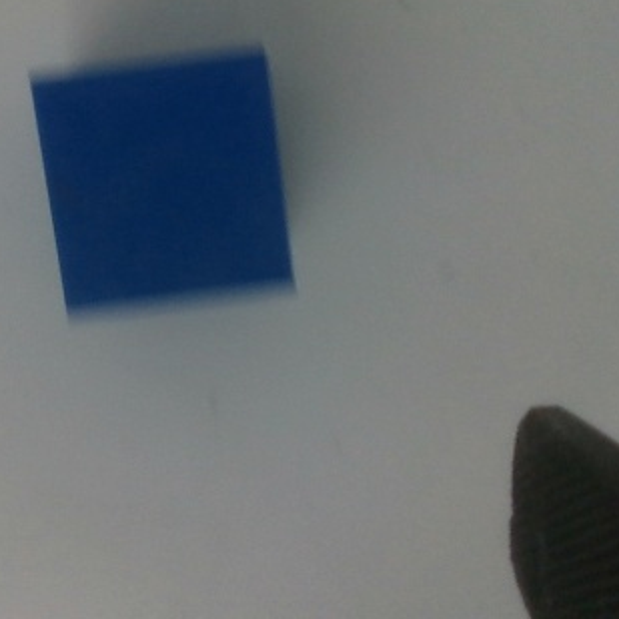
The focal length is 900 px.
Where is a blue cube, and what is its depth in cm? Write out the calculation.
Pixel: (159, 131)
Endpoints: (148, 64), (177, 293)
Apparent span = sqrt((177 - 148)^2 + (293 - 64)^2) = 231 px
True span: about 4.7 cm
Depth = focal length * true span / apparent span = 900 * 4.7 / 231 = 18.3 cm
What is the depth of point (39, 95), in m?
0.185
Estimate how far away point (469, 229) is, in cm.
24.3
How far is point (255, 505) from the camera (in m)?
0.250
